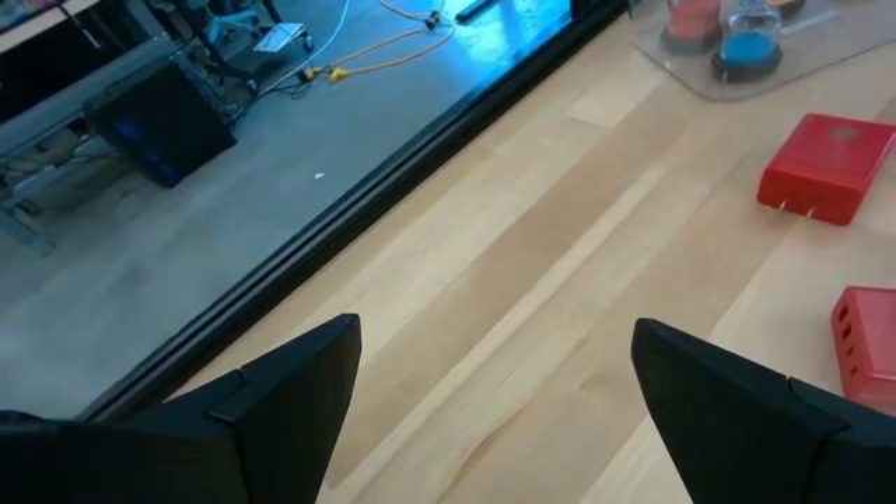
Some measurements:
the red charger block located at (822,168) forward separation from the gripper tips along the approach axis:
14.7 cm
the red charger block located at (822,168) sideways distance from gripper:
right by 18.9 cm
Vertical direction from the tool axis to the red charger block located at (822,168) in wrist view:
up
